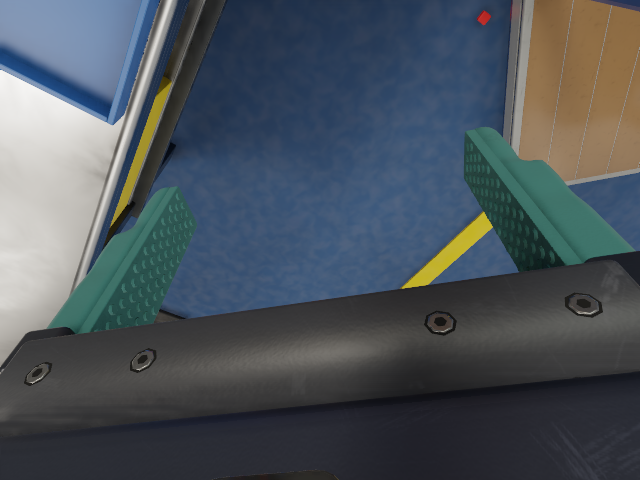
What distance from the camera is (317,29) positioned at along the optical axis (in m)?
1.038

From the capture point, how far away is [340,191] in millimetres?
1356

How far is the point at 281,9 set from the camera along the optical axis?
3.309 feet

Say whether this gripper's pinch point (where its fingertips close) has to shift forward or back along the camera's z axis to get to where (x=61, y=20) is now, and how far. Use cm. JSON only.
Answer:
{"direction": "forward", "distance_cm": 12.3}

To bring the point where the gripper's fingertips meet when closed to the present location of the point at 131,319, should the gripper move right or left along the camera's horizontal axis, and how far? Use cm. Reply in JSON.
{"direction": "left", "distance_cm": 5.5}

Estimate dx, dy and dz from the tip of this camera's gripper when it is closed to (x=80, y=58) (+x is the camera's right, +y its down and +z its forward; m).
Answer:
(-0.182, -0.115, 0.139)

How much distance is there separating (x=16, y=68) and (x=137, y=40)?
0.100 metres

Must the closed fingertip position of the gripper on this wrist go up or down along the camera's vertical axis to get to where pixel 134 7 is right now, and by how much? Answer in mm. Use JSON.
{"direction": "up", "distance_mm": 141}

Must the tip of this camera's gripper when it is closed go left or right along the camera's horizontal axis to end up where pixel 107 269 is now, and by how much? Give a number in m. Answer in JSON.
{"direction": "left", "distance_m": 0.063}

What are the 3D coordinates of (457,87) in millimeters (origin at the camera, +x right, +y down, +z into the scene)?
(410, -454, 1132)

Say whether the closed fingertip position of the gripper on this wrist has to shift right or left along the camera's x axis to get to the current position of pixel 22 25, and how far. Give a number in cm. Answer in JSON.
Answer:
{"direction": "left", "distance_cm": 21.6}

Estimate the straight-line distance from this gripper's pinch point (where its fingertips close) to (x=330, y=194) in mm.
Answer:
1222

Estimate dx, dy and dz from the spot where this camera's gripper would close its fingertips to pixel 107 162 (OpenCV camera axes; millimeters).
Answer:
(-197, -49, 202)

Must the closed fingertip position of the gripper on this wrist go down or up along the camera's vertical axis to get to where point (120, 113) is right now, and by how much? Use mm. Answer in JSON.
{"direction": "up", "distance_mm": 80}

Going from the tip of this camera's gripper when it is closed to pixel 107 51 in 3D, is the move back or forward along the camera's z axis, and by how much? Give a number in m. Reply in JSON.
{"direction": "forward", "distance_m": 0.136}

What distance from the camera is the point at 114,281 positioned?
10.9 centimetres

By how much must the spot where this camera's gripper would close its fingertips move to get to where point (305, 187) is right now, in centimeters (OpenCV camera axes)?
(-5.1, -16.3, 119.5)

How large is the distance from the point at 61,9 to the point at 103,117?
0.245 ft

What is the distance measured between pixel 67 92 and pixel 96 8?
68mm

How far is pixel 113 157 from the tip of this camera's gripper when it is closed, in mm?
280
